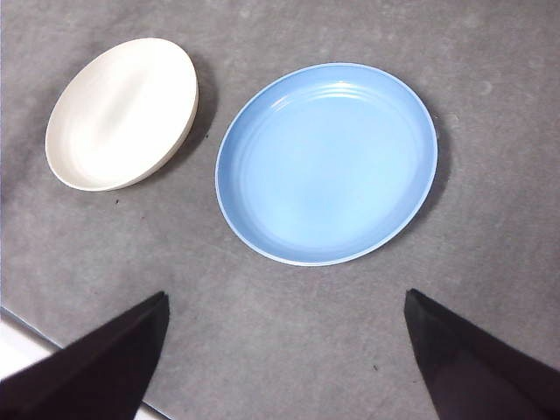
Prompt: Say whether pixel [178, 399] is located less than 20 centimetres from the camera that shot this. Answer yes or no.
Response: No

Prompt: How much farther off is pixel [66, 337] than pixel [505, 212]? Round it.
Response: Around 8 centimetres

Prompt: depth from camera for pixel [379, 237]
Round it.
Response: Around 31 centimetres

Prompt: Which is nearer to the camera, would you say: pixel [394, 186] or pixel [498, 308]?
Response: Pixel [498, 308]

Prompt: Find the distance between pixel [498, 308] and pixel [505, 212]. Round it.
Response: Around 8 centimetres

